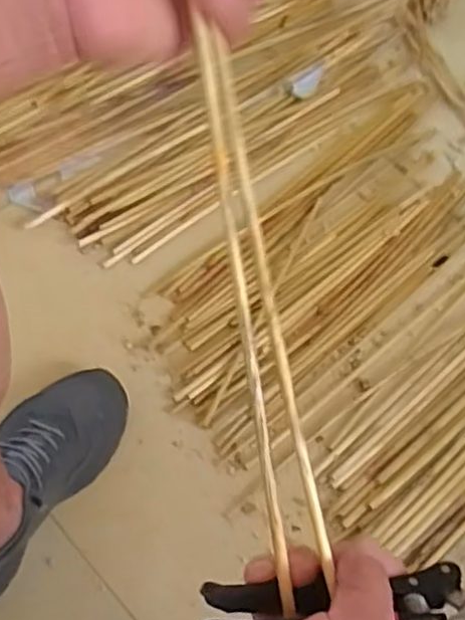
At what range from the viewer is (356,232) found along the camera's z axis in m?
0.91

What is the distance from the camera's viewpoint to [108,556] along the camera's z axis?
741 mm

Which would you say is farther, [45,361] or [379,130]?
[379,130]

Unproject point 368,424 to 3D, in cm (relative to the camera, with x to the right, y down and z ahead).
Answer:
(15.2, 13.1, 80.1)

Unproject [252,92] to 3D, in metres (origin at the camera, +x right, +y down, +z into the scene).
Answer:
(0.025, -0.267, 0.986)

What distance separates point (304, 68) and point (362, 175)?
0.17m

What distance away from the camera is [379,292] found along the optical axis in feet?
2.86

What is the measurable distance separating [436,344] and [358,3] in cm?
49.3

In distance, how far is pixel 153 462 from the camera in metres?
0.79

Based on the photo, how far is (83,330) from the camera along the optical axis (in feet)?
2.80

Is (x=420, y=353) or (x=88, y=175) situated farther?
(x=88, y=175)

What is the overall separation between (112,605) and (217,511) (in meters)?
0.15

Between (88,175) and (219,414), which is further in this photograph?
(88,175)

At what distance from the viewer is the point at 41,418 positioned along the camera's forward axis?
0.74m

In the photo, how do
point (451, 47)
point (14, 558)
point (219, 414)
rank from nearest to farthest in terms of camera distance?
point (14, 558) → point (219, 414) → point (451, 47)

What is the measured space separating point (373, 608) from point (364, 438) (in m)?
0.49

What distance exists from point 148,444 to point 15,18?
21.50 inches

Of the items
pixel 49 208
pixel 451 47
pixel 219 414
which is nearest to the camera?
pixel 219 414

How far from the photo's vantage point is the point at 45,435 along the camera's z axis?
2.375ft

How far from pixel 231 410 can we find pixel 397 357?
0.666 feet

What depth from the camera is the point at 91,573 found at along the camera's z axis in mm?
725

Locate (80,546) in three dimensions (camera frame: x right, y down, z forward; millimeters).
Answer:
(-164, 255, 743)

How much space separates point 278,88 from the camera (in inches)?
38.77
